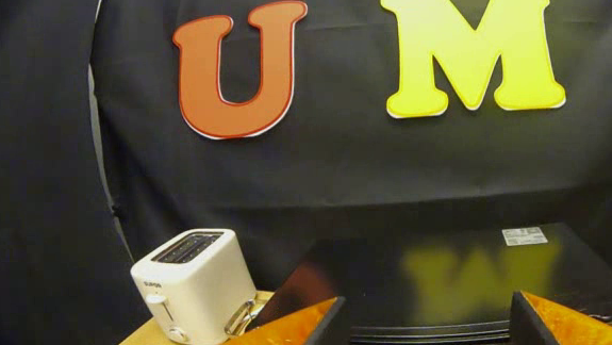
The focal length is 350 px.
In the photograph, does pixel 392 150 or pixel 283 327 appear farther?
pixel 392 150

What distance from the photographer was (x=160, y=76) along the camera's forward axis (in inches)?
27.41

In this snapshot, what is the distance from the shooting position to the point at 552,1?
45.4 centimetres

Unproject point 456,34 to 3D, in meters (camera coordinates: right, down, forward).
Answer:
(0.254, -0.288, 0.524)

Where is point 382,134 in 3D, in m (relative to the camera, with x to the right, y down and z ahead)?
(0.133, -0.075, 0.581)

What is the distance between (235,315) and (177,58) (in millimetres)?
582

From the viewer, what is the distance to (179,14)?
67.7 centimetres

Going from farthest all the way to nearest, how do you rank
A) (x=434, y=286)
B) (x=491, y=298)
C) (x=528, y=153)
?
1. (x=528, y=153)
2. (x=434, y=286)
3. (x=491, y=298)

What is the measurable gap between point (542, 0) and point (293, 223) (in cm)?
70.0

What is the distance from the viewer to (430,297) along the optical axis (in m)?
0.25

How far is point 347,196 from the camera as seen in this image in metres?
0.61

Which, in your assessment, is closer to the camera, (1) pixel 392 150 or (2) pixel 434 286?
(2) pixel 434 286

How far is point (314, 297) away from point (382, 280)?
66mm

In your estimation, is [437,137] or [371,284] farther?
[437,137]

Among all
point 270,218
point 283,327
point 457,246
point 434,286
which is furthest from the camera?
point 270,218

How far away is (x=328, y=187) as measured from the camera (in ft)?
2.04

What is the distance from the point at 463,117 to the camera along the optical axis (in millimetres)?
535

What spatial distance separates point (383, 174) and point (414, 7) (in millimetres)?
356

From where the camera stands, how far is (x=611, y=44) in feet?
1.37

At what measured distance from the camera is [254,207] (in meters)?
0.67

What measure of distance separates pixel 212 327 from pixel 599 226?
0.73 meters

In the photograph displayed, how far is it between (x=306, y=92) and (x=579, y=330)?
1.937 ft

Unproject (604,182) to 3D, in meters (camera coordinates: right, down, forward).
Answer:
(0.550, 0.029, 0.457)
